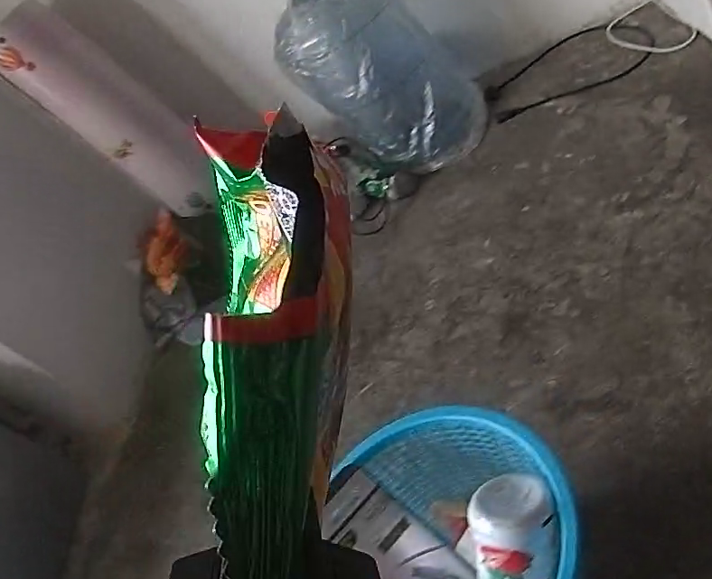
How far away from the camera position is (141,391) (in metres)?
1.295

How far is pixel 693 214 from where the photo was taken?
0.657 meters

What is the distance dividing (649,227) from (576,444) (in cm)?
32.4

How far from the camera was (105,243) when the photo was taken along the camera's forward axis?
1367mm

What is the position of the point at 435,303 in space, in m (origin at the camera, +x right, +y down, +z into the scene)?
(0.123, 0.019, 0.861)

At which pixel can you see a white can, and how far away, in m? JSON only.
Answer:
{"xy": [512, 554], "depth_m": 0.338}

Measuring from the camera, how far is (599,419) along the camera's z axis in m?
0.583

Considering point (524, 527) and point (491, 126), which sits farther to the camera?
point (491, 126)

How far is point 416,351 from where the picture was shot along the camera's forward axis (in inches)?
32.32

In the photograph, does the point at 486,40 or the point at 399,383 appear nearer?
the point at 399,383

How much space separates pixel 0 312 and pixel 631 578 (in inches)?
49.21

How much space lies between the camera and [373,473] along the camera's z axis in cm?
48.6

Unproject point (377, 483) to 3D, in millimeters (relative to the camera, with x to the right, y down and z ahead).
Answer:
(21, 165, 459)

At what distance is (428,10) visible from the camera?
1.079 metres

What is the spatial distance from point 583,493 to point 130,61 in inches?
49.88

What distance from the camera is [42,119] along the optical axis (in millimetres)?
1326

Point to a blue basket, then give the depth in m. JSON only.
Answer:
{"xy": [561, 490], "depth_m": 0.349}

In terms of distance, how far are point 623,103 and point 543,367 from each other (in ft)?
1.729
